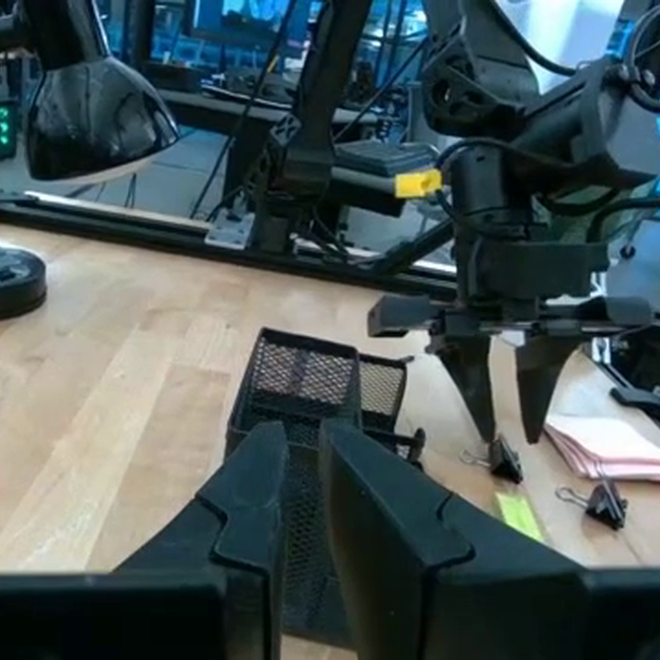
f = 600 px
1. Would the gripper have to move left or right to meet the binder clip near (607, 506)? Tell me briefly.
Right, as far as I can tell.
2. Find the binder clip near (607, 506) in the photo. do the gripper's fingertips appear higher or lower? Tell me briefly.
The gripper's fingertips are higher in the photo.
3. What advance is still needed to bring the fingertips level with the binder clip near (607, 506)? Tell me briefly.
Looks like 22.6 cm.
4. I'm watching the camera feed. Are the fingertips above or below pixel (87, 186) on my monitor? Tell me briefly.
In the picture, the fingertips are below pixel (87, 186).
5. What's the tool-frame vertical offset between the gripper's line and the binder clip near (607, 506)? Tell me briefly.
Go 17.9 cm down.
